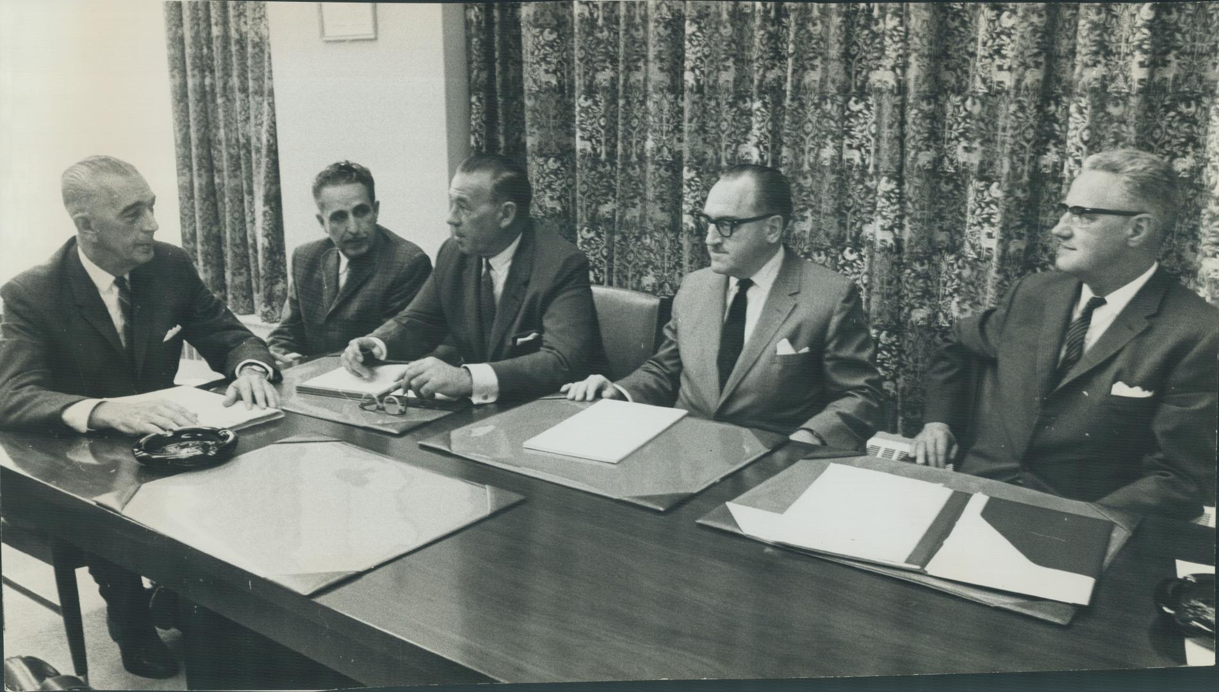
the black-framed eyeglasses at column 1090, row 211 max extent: 0.17 meters.
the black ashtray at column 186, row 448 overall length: 0.17 meters.
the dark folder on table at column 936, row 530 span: 0.58 meters.
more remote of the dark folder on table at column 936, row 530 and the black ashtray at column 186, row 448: The black ashtray.
